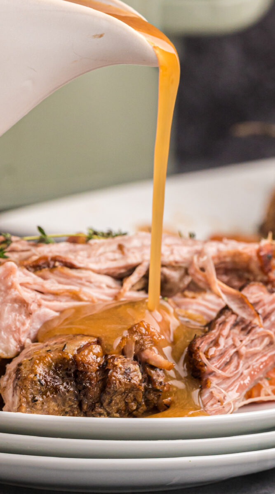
Tell me how far into the scene the browned meat chunk near (122,388) sits, measured from the camera. Answer in centimeters. A rough figure will do.
43 cm

